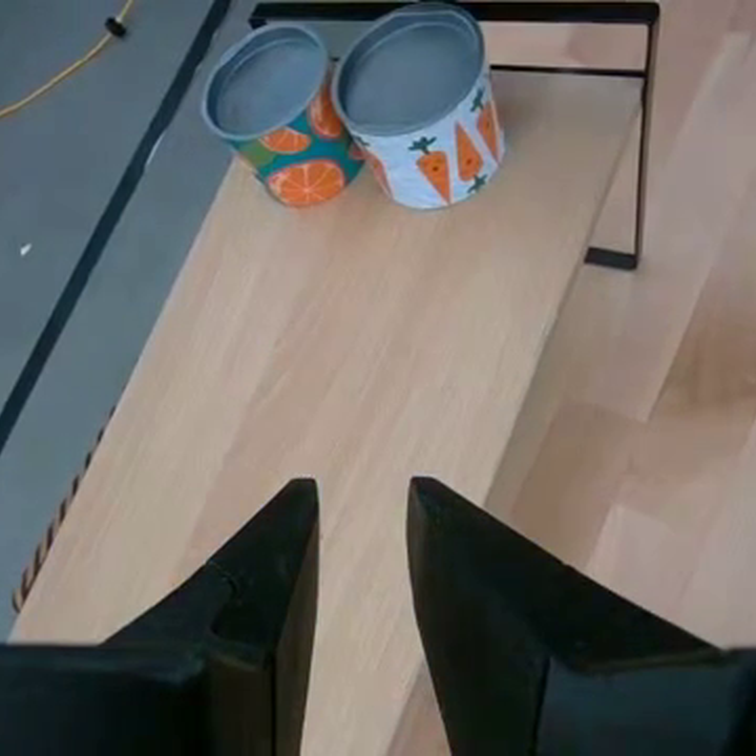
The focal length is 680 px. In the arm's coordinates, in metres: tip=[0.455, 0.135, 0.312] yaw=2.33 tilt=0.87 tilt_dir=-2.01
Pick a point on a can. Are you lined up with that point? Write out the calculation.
Can: at (412, 97)
Going straight down, the gripper lands at: (544, 646)
Gap right in the picture ≈ -0.002 m
Gap up in the picture ≈ 0.198 m
Picture right, in the arm's axes = (cos(yaw), sin(yaw)) = (cos(2.33), sin(2.33)) = (-0.688, 0.725)
Picture up, in the arm's axes = (-sin(yaw), cos(yaw)) = (-0.725, -0.688)
Move = gap right · picture right + gap up · picture up = -0.002 · (-0.688, 0.725) + 0.198 · (-0.725, -0.688) = (-0.142, -0.138) m
Goal = tip + move = (0.455, 0.135) + (-0.142, -0.138) = (0.313, -0.003) m
Length of the move = √((-0.142)² + (-0.138)²) = 0.198 m
Lined up (within 0.02 m)? 0.198 ≥ 0.02, so no
